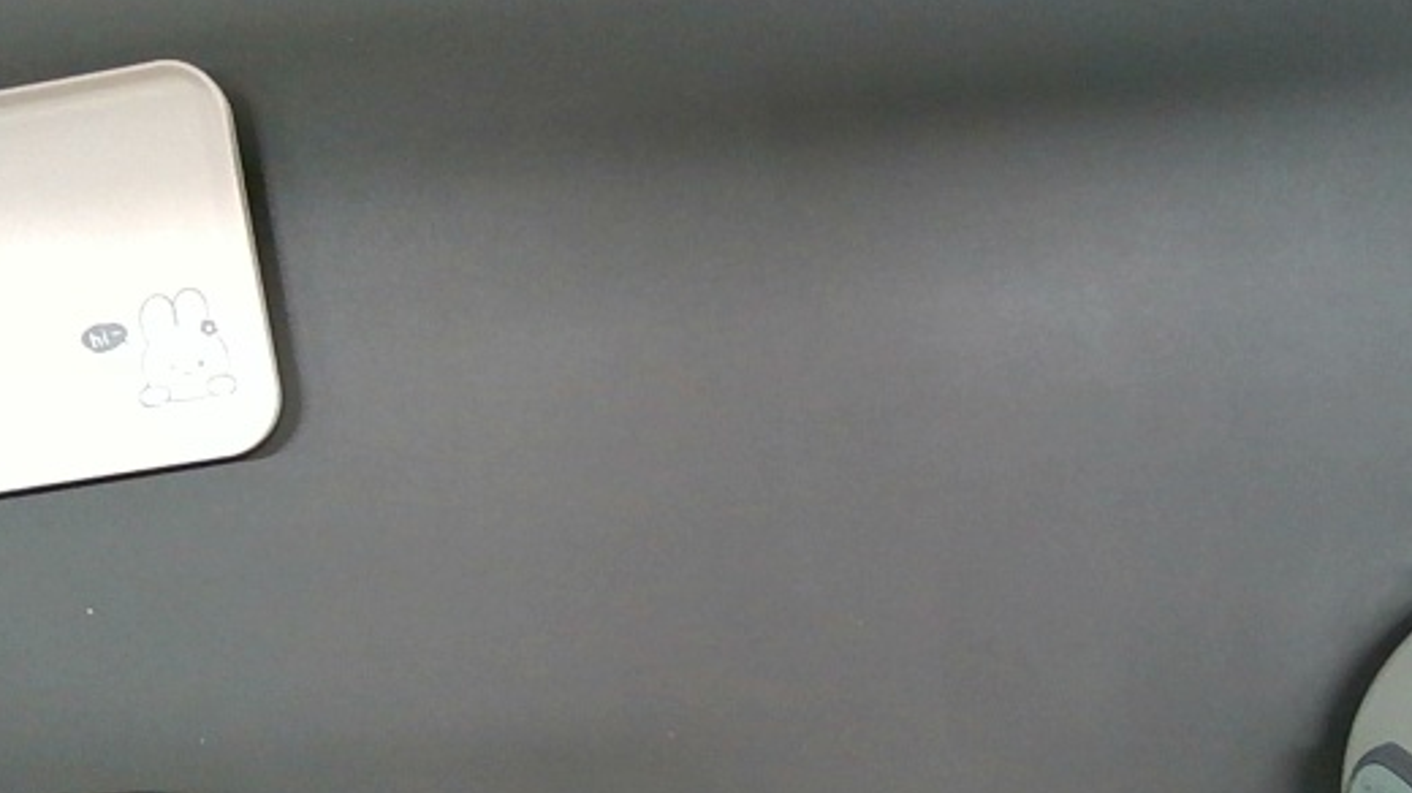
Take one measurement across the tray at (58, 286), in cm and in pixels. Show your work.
True size ~ 22.7 cm
Opposite edges: (34, 85), (96, 483)
Size in pixels = sqrt((96 - 34)**2 + (483 - 85)**2) = 403 px
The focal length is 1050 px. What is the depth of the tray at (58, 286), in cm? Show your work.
Distance = focal length * true size / size in pixels = 1050 * 22.7 / 403 = 59.1 cm
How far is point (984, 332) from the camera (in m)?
0.566
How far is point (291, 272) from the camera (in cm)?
59.3
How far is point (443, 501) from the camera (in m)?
0.596
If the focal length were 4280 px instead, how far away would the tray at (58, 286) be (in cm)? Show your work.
Distance = focal length * true size / size in pixels = 4280 * 22.7 / 403 = 241.1 cm
